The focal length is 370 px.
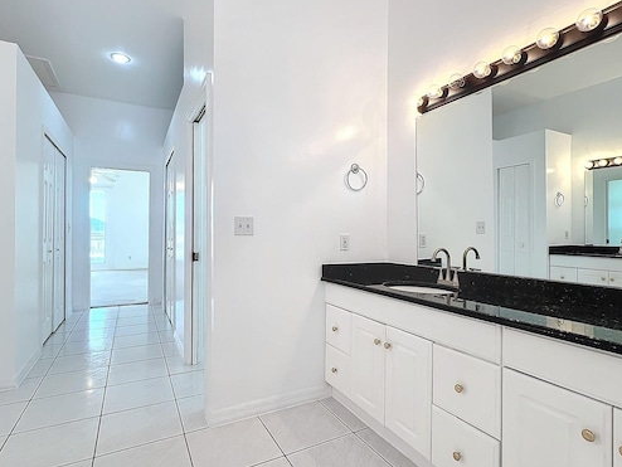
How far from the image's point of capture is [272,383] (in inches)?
88.1

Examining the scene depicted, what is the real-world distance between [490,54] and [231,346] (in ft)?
7.03

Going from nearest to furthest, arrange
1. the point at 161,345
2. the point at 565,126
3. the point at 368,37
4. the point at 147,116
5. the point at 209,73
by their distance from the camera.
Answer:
the point at 565,126, the point at 209,73, the point at 368,37, the point at 161,345, the point at 147,116

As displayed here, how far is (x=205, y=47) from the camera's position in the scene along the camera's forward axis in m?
2.32

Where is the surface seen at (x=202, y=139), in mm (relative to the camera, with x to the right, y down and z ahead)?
(-873, -756, 2946)

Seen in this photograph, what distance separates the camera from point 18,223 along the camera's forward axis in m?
2.66

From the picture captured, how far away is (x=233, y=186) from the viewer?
6.97ft

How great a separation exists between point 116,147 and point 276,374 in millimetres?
4281

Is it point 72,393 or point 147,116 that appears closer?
point 72,393

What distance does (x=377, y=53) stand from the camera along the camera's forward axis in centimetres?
262

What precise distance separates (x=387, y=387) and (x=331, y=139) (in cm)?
154

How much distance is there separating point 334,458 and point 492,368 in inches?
37.0

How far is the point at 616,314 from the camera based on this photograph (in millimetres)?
1365

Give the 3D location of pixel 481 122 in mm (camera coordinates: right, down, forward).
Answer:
(955, -619, 2049)

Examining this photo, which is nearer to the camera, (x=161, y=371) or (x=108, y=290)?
(x=161, y=371)

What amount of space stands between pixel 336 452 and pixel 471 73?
2129mm

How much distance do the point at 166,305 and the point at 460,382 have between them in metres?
4.18

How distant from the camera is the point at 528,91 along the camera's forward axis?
5.87 feet

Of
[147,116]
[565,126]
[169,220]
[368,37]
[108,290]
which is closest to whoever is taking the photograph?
[565,126]

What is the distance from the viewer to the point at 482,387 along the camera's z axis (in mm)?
1326

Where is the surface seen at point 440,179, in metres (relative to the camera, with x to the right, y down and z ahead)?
(0.81, -0.34, 2.29)

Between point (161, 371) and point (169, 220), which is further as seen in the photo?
point (169, 220)

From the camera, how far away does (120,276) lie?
29.6 feet
